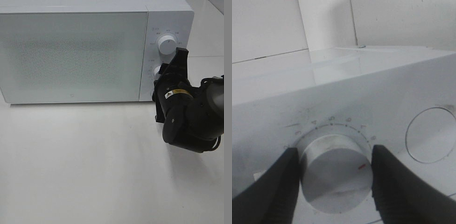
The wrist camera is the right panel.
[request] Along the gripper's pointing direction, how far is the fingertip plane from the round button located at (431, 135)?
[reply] 1.9 centimeters
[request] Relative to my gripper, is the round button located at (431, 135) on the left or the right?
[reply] Right
